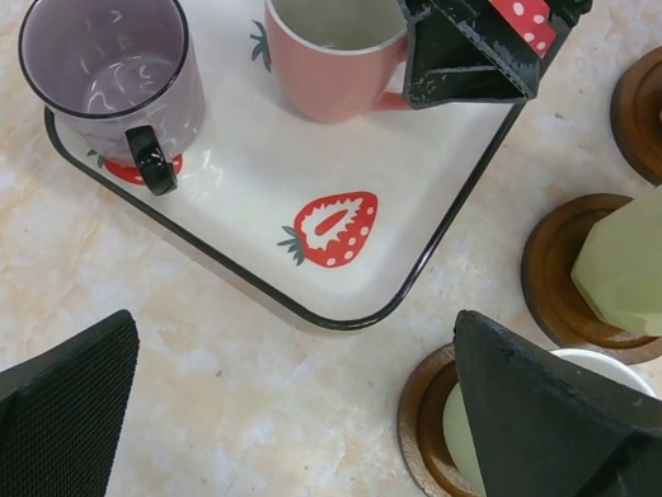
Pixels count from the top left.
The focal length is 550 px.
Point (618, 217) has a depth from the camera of 12 inches.
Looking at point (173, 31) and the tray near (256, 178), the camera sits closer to point (173, 31).
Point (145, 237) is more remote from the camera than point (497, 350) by 9 inches.
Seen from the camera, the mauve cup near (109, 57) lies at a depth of 14 inches.
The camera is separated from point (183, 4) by 15 inches.
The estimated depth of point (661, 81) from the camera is 15 inches.
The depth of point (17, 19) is 15 inches.
